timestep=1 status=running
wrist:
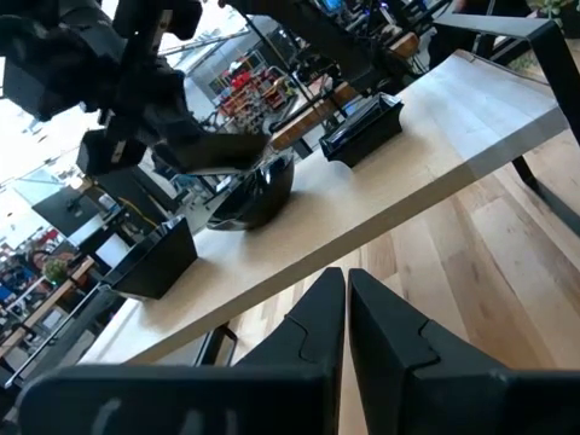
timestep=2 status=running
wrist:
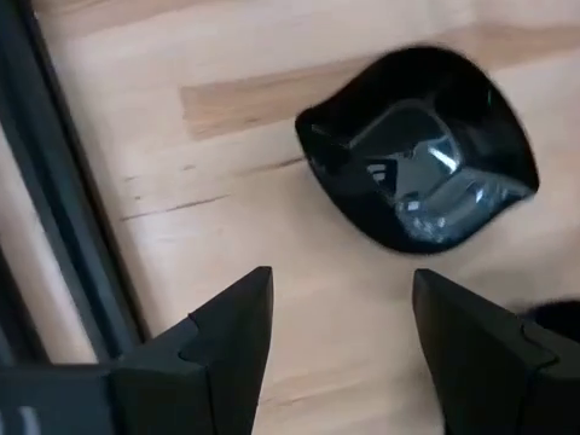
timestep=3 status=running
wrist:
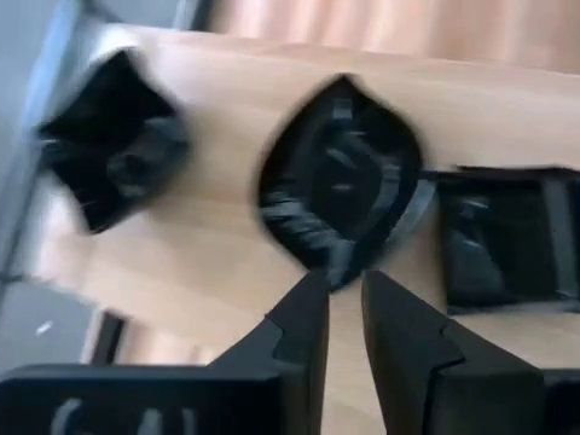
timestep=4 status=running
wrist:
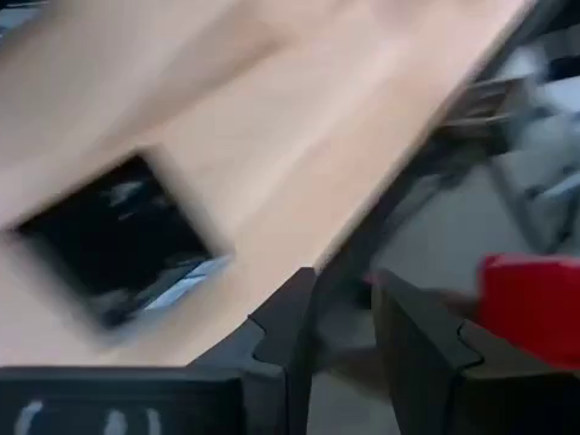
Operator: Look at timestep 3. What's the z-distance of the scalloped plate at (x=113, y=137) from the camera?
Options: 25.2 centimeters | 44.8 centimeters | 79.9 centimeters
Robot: 25.2 centimeters
